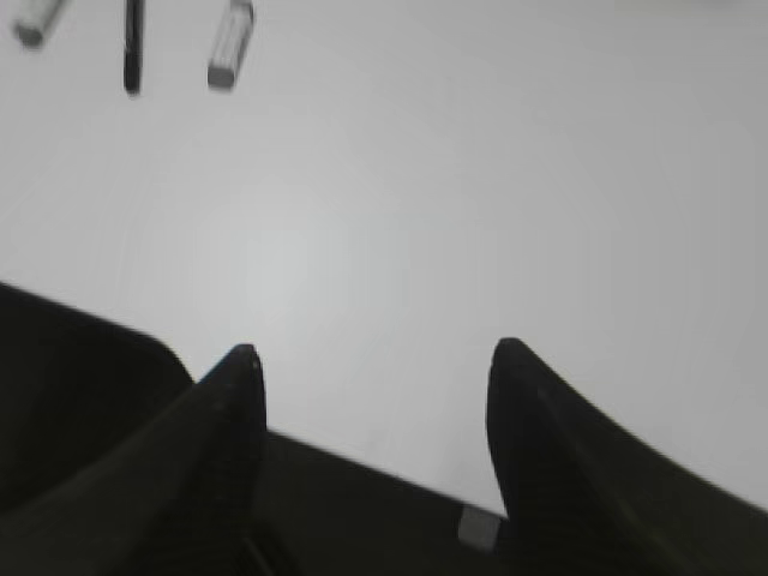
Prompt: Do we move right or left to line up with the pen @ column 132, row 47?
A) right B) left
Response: B)

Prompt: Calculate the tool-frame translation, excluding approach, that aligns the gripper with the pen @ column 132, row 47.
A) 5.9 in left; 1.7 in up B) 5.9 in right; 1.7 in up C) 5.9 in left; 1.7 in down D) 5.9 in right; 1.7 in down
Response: A)

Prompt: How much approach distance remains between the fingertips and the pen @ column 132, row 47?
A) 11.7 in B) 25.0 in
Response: A)

